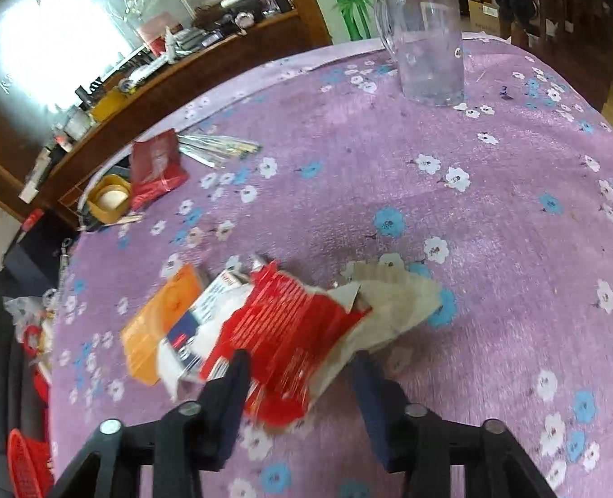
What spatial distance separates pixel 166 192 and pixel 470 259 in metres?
0.35

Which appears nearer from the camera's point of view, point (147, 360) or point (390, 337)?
point (390, 337)

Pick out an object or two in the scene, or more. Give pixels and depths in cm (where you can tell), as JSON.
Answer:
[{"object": "orange carton", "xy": [157, 325], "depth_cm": 19.4}, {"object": "crumpled pale paper", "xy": [395, 298], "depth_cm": 13.9}, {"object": "white box", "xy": [211, 320], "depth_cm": 16.7}, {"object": "desk", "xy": [508, 226], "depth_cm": 17.2}, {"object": "clear jug", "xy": [427, 41]}, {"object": "red wrapper", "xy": [287, 329]}]

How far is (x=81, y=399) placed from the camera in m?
0.21

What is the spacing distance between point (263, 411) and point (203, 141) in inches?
15.00

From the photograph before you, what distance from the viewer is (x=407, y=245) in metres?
0.19

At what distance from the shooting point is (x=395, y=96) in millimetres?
292

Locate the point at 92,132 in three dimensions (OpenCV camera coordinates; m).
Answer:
(-0.613, -0.367, 0.575)

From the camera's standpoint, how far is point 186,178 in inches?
13.08

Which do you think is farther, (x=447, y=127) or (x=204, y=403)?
(x=447, y=127)

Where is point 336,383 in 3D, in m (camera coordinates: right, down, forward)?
(0.019, 0.083, 0.156)

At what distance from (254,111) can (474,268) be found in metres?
0.36

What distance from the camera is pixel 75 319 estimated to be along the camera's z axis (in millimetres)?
280

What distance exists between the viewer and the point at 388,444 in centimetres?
5.8

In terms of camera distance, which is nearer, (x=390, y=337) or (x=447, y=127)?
(x=390, y=337)

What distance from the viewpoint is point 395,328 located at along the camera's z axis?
0.13 meters

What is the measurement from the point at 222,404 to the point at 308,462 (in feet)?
0.35

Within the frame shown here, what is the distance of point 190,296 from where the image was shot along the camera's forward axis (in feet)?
0.64
